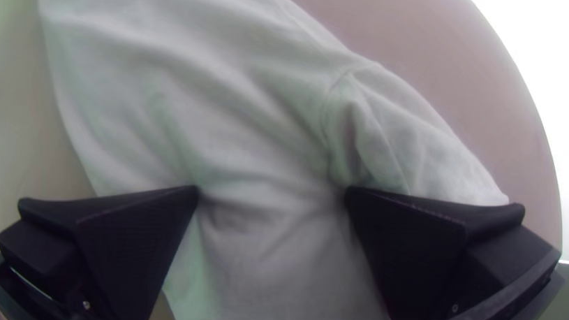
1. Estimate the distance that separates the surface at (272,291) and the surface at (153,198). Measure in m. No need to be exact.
0.07 m
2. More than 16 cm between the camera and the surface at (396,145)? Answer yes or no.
no
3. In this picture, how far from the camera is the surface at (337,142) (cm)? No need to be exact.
9 cm
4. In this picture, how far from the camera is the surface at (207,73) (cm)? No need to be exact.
9 cm
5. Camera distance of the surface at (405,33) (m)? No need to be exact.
0.14 m
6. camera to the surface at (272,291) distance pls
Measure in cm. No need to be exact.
10 cm
